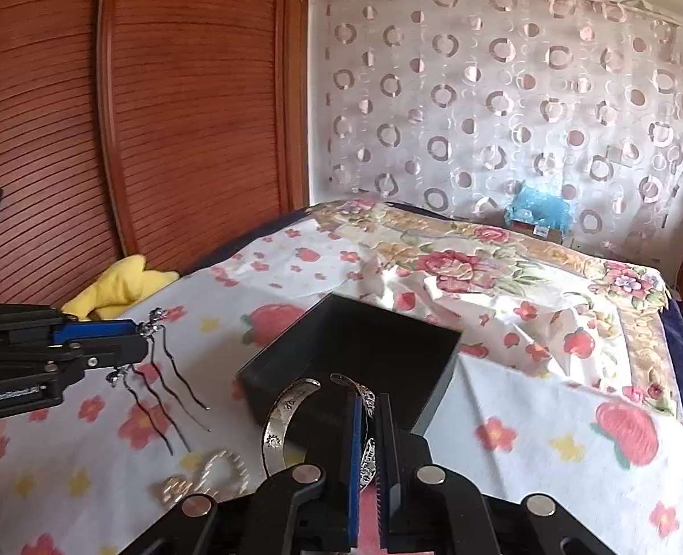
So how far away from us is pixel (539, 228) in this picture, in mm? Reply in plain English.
From where the picture was taken, pixel (539, 228) is about 1622 millimetres away.
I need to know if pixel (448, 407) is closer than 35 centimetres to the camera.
Yes
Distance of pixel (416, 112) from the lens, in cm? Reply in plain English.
The estimated depth of pixel (416, 112) from the camera is 187.8 centimetres.
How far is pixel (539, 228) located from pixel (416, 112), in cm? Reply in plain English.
The actual distance between pixel (539, 228) and pixel (416, 112) is close to 95.5 centimetres.
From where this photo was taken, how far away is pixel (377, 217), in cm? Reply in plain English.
From the lens, pixel (377, 217) is about 138.9 centimetres away.
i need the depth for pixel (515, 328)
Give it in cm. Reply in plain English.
Pixel (515, 328) is at a depth of 67.0 centimetres.
